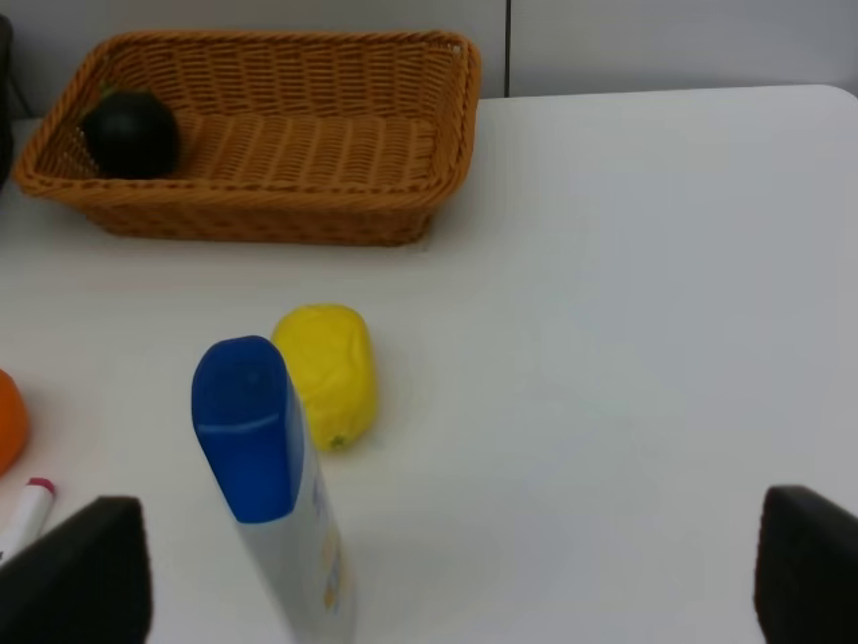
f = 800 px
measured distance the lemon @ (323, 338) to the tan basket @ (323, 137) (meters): 0.268
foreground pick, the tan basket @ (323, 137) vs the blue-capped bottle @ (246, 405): blue-capped bottle
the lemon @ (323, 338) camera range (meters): 0.428
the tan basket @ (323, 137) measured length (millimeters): 297
